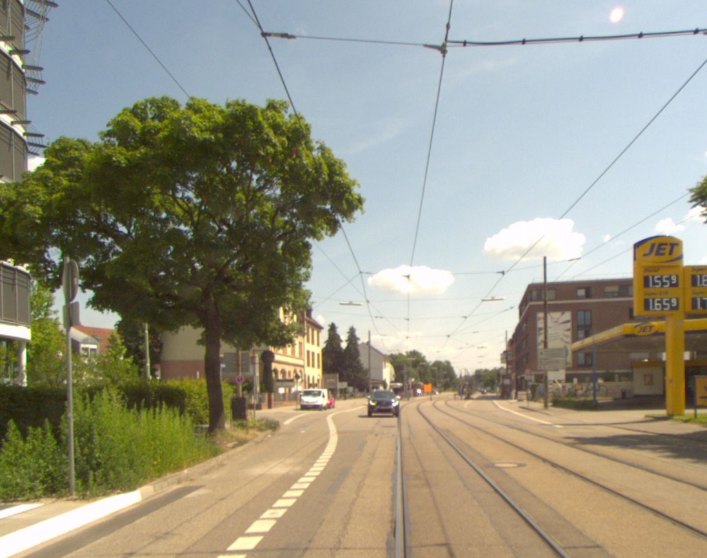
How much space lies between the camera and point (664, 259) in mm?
25215

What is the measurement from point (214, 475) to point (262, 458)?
7.86 ft

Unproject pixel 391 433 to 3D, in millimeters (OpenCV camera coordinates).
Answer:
(1510, 6004, 22160)

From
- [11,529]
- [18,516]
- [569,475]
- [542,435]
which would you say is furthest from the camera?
[542,435]

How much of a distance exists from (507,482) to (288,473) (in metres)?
4.65

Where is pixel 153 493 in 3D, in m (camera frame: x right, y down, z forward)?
(-3.25, 3.52, 9.36)

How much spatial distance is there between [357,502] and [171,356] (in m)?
61.2

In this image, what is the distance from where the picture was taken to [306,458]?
1412cm

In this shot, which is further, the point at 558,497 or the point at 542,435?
the point at 542,435

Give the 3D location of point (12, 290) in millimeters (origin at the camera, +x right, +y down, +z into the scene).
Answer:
(-14781, 738, 27251)

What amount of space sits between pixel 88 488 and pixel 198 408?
17.5m

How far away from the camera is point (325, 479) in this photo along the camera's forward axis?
10490 millimetres

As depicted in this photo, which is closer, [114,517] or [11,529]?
[11,529]

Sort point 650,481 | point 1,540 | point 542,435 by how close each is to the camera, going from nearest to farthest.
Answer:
point 1,540, point 650,481, point 542,435

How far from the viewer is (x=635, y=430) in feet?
64.7

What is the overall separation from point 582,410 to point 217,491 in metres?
29.8

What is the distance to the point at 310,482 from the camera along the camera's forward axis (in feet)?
33.6

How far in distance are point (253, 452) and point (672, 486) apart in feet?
36.3

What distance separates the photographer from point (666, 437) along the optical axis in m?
16.6

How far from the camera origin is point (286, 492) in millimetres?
9297

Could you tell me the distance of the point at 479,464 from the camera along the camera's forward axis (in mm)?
11632

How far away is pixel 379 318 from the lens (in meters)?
31.8

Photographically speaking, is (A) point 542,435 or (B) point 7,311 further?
(B) point 7,311
